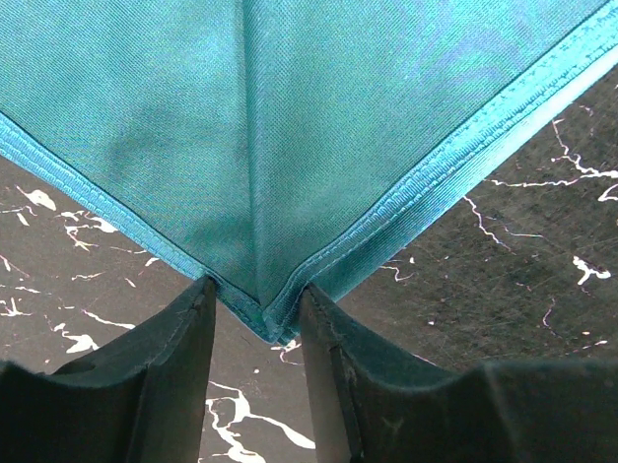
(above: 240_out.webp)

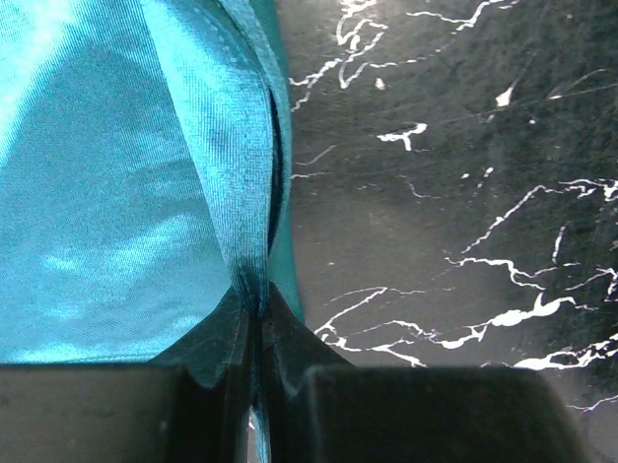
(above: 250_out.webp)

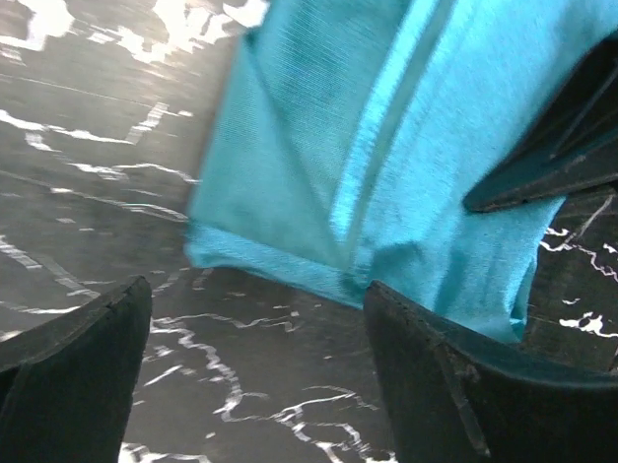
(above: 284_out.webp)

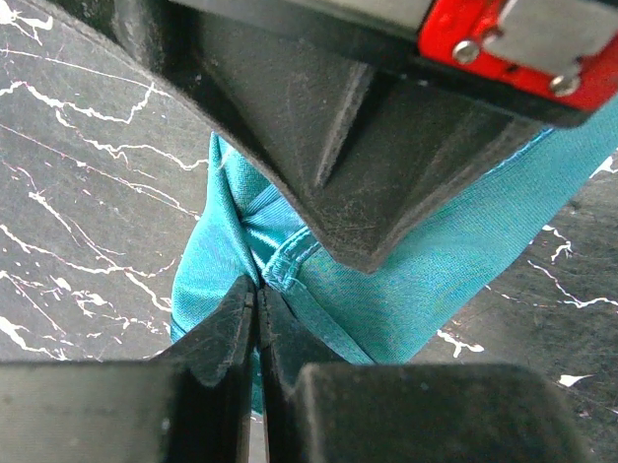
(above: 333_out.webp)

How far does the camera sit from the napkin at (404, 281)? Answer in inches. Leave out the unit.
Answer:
5.4
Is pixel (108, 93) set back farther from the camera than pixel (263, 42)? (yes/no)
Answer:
yes
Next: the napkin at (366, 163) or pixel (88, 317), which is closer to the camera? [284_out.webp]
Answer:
pixel (88, 317)
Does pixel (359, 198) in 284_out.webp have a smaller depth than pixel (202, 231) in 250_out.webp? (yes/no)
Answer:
no
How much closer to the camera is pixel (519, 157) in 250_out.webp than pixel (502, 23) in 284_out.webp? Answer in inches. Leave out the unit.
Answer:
1.1
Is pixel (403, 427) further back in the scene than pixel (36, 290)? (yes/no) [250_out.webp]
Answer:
no
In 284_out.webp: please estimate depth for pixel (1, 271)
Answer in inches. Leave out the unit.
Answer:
6.4
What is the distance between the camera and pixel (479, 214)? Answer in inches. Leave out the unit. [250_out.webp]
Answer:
6.6
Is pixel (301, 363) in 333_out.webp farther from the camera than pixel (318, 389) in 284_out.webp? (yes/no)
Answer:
no
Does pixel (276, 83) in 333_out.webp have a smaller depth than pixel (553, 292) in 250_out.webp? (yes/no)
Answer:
yes
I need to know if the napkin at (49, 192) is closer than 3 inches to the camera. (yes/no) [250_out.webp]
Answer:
no
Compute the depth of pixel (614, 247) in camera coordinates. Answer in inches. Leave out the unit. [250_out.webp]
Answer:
7.3
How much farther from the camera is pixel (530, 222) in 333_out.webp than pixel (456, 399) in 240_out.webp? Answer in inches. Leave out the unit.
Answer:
3.5
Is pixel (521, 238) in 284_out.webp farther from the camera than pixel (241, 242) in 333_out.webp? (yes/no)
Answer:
yes
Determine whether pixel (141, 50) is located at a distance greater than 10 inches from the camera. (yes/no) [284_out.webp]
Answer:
no
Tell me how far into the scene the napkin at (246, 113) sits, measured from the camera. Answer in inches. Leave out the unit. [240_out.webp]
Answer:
4.6
